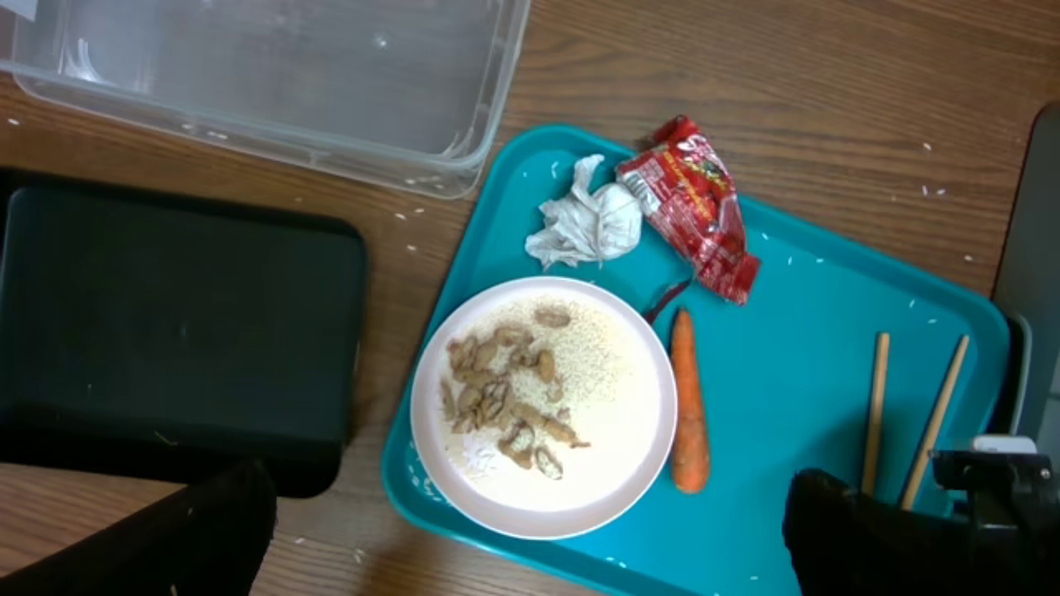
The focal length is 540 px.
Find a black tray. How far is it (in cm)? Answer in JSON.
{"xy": [183, 300], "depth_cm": 37.6}
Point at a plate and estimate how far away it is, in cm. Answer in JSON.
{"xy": [520, 522], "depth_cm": 38.5}
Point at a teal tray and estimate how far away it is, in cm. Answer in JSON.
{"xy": [785, 346], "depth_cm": 40.2}
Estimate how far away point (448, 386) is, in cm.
38.2
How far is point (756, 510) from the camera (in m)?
0.408
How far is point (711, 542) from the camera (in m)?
0.408
